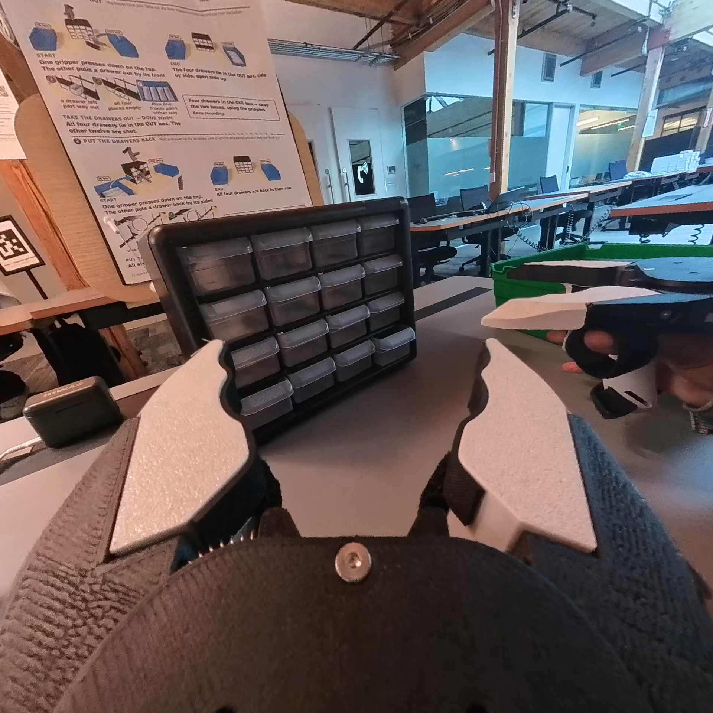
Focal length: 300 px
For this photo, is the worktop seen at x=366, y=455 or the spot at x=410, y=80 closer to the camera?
worktop seen at x=366, y=455
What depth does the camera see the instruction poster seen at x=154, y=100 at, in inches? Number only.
14.7
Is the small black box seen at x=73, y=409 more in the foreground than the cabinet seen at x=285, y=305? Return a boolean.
False
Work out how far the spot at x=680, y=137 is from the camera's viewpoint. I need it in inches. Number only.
186.2
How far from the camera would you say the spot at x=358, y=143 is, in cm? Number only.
485.8
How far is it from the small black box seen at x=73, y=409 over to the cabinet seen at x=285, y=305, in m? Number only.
0.301
